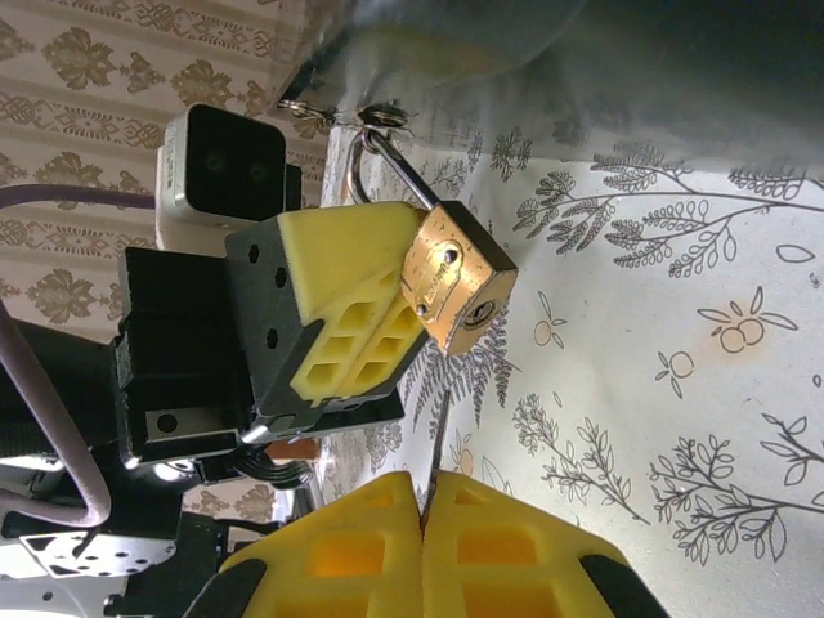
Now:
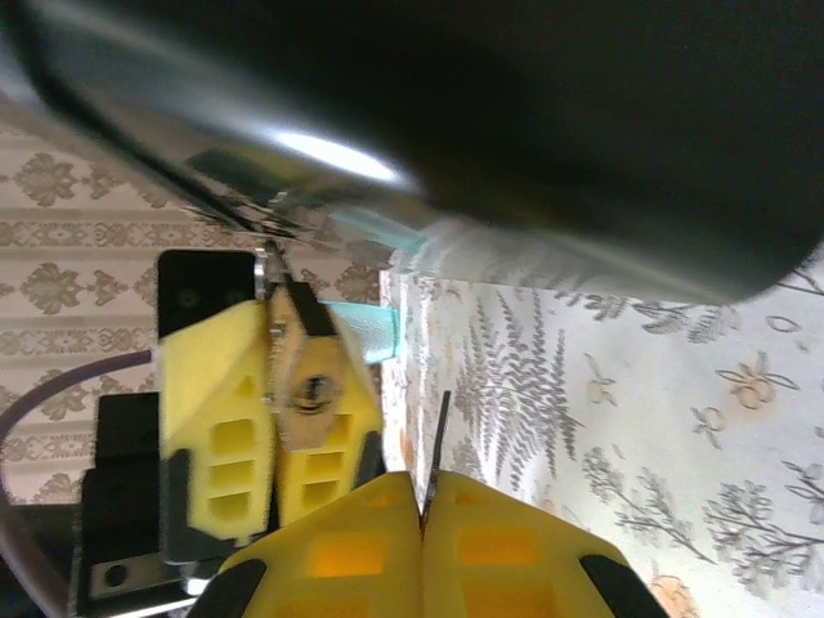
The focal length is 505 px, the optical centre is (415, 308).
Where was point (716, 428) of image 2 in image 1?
[684, 374]
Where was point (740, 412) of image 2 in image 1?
[718, 357]
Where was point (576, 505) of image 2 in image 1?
[498, 457]
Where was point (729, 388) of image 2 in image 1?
[709, 329]
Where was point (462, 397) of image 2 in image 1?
hidden
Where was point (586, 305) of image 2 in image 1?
[549, 237]
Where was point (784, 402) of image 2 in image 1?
[777, 345]
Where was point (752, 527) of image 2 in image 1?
[706, 486]
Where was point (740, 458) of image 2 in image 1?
[708, 410]
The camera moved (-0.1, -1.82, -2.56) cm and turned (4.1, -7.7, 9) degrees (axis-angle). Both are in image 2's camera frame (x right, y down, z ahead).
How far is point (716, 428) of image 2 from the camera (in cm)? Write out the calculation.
Match in image 1: (684, 374)
Lens distortion: small
Corrected for the turn = (684, 374) rotated by (-4.1, 7.7, -9) degrees = (792, 366)
Disparity in x = 792 - 716 = 76 px
Pixels from centre = 792 - 415 = 377 px
Depth = (focal length * move right - pixels from centre * move ahead) / disparity = (505 * (-0.1) - 377 * (-2.56)) / 76 = (-50.5 - (-965.12)) / 76 = 914.62 / 76 = 12.0 cm
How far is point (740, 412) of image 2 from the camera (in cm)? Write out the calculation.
Match in image 1: (718, 357)
Lens distortion: small
Corrected for the turn = (718, 357) rotated by (-4.1, 7.7, -9) degrees = (829, 341)
Disparity in x = 829 - 740 = 89 px
Pixels from centre = 829 - 415 = 414 px
Depth = (focal length * move right - pixels from centre * move ahead) / disparity = (505 * (-0.1) - 414 * (-2.56)) / 89 = (-50.5 - (-1059.84)) / 89 = 1009.34 / 89 = 11.3 cm
